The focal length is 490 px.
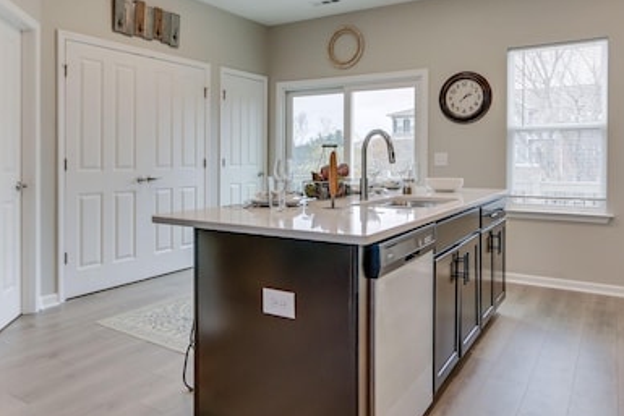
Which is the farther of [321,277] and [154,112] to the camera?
[154,112]

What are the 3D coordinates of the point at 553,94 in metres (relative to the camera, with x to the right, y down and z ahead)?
(2.20, -1.05, 4.43)

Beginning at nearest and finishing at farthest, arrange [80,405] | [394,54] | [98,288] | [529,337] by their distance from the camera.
[80,405], [529,337], [98,288], [394,54]

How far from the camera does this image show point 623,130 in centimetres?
410

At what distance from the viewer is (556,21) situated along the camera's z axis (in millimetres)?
4277

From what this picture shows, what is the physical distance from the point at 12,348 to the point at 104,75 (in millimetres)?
2263

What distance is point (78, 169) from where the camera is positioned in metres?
4.05

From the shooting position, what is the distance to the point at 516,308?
3.93 metres

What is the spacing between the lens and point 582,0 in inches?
163

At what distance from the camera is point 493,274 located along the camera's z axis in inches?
134

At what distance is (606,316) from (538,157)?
1.49 meters

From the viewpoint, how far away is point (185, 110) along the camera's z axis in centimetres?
494

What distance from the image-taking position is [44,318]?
3664mm

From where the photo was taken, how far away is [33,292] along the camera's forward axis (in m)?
3.77

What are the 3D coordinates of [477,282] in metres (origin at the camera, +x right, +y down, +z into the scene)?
(0.98, 0.43, 2.98)

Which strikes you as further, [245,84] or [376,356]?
[245,84]

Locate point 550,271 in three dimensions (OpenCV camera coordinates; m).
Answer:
(2.14, 0.55, 4.52)

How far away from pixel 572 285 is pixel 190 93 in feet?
13.3

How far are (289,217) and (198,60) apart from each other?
3.57 metres

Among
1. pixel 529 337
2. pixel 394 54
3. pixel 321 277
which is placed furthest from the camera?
pixel 394 54

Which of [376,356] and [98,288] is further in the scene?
[98,288]

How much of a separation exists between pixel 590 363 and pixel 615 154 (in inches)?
81.5

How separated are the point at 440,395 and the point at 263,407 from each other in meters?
1.07
